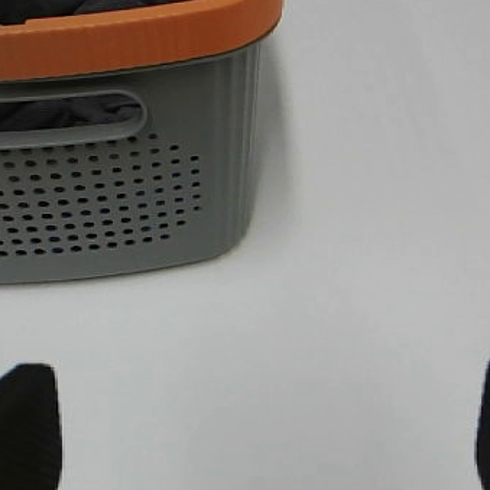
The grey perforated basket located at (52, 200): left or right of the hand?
left
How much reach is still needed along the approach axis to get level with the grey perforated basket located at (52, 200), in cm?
25.9
